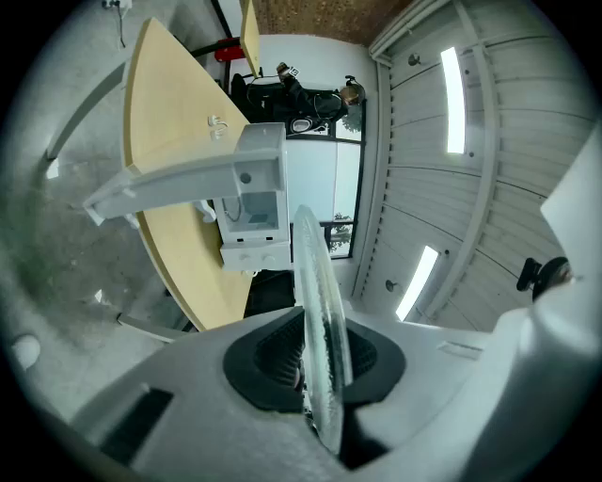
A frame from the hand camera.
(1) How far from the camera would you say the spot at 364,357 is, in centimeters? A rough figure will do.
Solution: About 6 cm.
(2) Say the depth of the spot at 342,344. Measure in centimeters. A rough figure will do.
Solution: About 7 cm.
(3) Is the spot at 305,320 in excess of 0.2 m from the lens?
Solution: No.
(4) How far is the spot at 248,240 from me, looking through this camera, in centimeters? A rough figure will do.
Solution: About 47 cm.
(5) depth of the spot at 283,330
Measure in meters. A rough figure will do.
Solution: About 0.08 m.
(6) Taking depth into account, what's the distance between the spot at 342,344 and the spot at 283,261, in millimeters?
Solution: About 432 mm.
